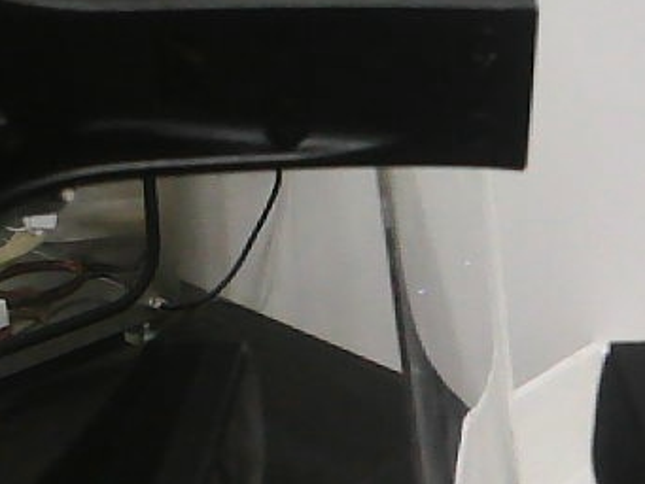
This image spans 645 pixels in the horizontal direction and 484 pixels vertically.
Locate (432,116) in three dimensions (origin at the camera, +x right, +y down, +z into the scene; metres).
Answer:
(0.015, -0.018, 0.131)

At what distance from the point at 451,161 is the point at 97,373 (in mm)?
1070

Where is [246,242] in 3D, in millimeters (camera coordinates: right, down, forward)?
(-97, 1, 1233)

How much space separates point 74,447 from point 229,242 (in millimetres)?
1165

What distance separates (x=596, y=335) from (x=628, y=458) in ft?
2.60

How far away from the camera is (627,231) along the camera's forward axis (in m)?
0.81

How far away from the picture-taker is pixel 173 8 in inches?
4.94

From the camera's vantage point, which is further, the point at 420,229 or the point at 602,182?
the point at 602,182

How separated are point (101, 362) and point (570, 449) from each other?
1.952 feet

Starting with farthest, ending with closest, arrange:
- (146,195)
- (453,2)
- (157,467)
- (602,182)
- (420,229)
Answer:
1. (146,195)
2. (602,182)
3. (420,229)
4. (453,2)
5. (157,467)

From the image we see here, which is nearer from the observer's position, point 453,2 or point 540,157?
point 453,2

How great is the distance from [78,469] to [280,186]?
1061mm

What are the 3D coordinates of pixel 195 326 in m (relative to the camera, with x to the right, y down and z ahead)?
(-0.159, 0.106, 1.223)

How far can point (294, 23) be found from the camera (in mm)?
125

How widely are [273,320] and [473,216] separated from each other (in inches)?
43.47

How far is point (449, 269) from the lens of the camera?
0.493ft

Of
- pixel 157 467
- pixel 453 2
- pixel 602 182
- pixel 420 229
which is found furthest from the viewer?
pixel 602 182

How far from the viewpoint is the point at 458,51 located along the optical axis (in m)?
0.13

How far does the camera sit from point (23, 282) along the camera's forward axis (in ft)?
3.57

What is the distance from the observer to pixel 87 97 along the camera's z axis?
0.13m

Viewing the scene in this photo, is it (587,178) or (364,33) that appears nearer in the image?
(364,33)

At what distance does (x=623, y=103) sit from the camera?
784 millimetres

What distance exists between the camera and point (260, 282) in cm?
123.7
